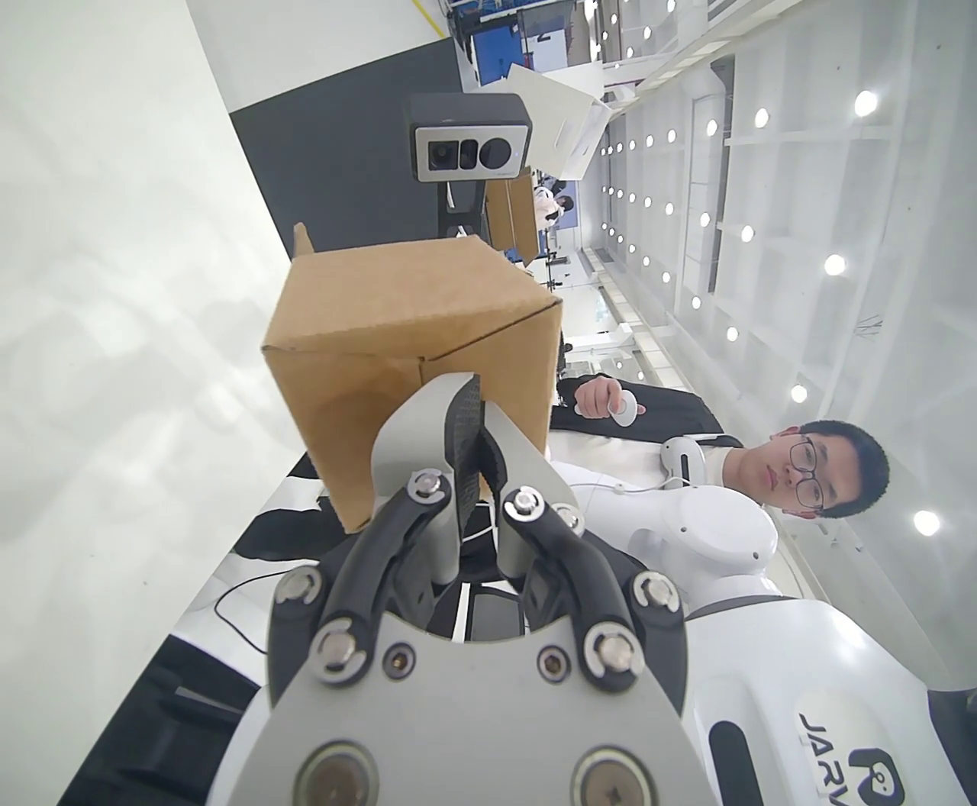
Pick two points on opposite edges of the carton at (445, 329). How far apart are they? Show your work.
True size ≈ 8.7 cm
Opposite edges: (283, 397), (544, 288)
Size in pixels = √((544 − 283)² + (397 − 288)²) = 283 px
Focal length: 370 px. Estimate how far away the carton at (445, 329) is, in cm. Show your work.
Depth = focal length × true size / size in pixels = 370 × 8.7 / 283 = 11.4 cm
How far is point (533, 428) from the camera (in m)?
0.14
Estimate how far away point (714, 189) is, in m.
5.40
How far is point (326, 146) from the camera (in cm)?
90.5
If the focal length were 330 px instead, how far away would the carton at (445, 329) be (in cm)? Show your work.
Depth = focal length × true size / size in pixels = 330 × 8.7 / 283 = 10.1 cm
